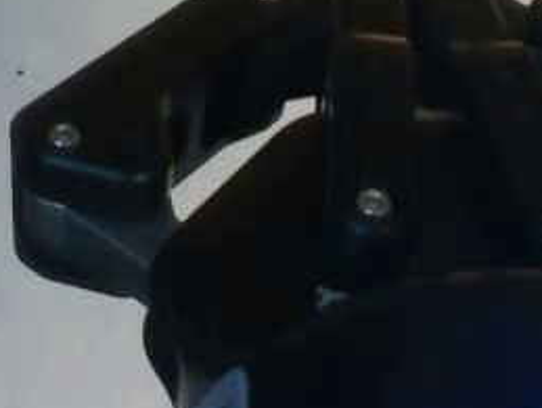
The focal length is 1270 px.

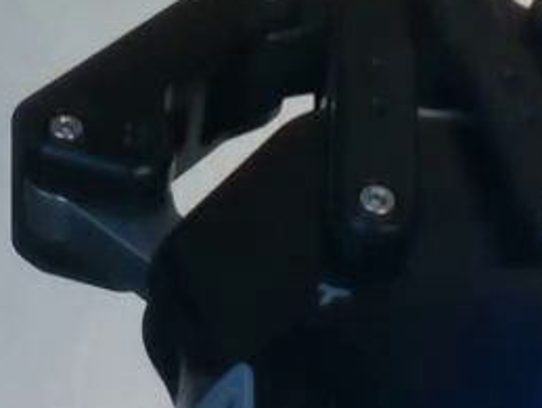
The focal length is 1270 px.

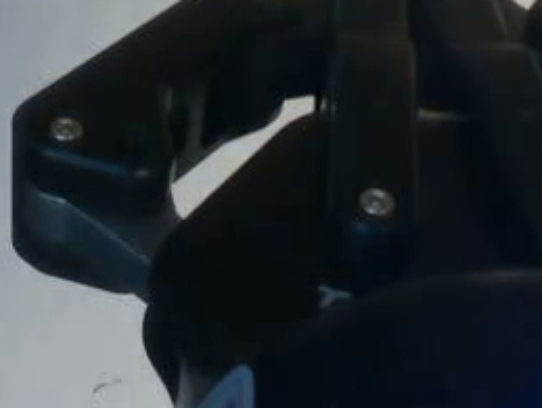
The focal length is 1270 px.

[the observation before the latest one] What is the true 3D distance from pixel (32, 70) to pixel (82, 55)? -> 21 millimetres
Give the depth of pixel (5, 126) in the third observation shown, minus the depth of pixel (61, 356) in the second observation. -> -100 millimetres
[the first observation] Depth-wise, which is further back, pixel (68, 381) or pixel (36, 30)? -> pixel (68, 381)
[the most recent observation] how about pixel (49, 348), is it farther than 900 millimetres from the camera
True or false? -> false
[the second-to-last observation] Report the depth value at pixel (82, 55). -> 491 millimetres
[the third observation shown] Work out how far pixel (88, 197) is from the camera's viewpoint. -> 157 millimetres
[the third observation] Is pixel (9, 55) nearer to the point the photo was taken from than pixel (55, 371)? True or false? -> true
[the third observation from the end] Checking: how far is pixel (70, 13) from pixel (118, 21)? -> 16 millimetres
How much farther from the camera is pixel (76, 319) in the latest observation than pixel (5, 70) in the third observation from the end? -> 89 millimetres
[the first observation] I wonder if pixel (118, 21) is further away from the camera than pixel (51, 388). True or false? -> false
